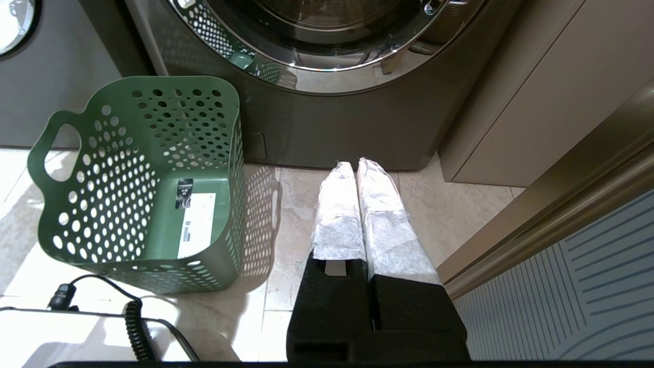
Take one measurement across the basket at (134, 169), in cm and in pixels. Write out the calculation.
True span ≈ 39.6 cm
Endpoints: (134, 76), (136, 286)
Apparent span = sqrt((136 - 134)^2 + (286 - 76)^2) = 210 px
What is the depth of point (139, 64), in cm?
68.9
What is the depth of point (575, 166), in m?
0.371
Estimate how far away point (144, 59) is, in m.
0.687
